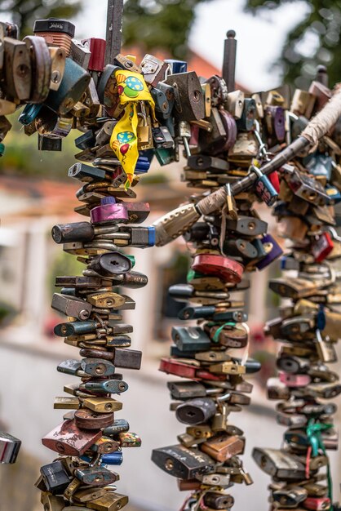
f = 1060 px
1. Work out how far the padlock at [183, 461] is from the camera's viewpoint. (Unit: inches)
Roughly 40.7 in.
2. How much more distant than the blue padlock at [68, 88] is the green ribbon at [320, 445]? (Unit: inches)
Roughly 12.7 in.
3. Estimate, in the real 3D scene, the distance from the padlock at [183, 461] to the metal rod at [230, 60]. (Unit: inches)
Roughly 16.4 in.
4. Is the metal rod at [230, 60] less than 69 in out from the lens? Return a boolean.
True
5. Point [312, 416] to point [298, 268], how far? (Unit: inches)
Roughly 6.8 in.
